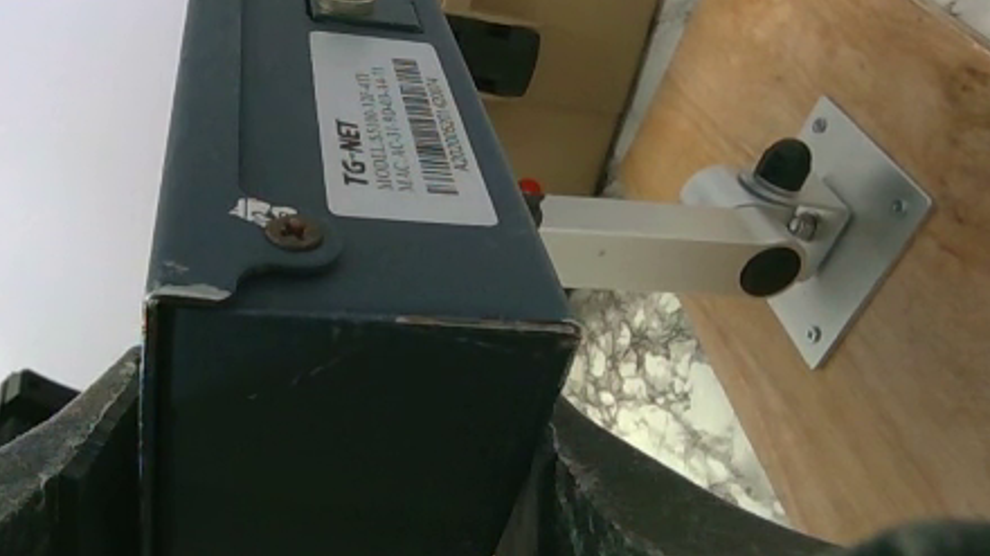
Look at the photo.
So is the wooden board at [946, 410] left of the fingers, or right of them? right
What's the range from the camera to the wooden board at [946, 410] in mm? 348
